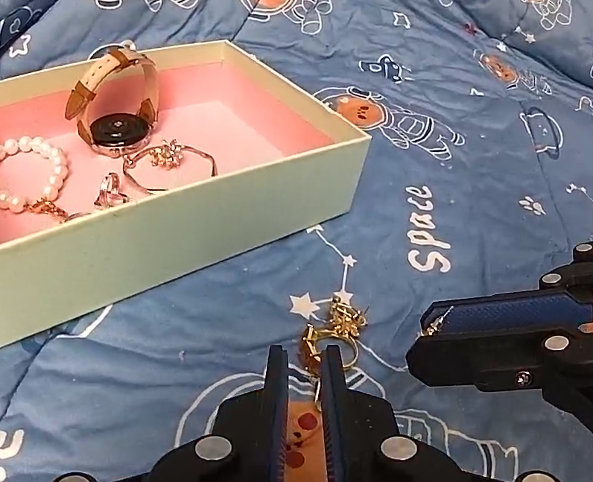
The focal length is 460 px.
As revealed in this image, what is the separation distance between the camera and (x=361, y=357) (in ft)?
0.609

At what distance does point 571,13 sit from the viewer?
48.1cm

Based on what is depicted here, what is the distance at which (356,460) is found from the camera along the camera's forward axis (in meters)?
0.078

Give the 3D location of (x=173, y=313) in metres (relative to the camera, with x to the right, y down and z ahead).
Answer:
(-0.051, 0.030, 0.184)

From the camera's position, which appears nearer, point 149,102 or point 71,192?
point 71,192

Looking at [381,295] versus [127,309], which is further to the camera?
[381,295]

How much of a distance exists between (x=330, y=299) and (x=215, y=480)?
13.7cm

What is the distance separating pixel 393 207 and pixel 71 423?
0.202m

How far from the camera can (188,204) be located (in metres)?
0.174

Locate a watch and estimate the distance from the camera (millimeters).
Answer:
(115, 109), 277 millimeters

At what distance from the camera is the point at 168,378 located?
0.530 feet

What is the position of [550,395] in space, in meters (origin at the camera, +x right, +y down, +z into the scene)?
(0.070, 0.043, 0.108)

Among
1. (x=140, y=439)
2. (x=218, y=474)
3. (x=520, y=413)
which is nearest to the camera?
(x=218, y=474)

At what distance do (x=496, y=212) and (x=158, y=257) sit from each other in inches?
8.37

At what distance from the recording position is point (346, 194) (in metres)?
0.241

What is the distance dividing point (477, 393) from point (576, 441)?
0.185ft

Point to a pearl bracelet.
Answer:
(22,176)

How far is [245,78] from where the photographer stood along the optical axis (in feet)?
0.952

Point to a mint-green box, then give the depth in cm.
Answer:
(153, 265), 18.3 cm

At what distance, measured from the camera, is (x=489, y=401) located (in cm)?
17.5
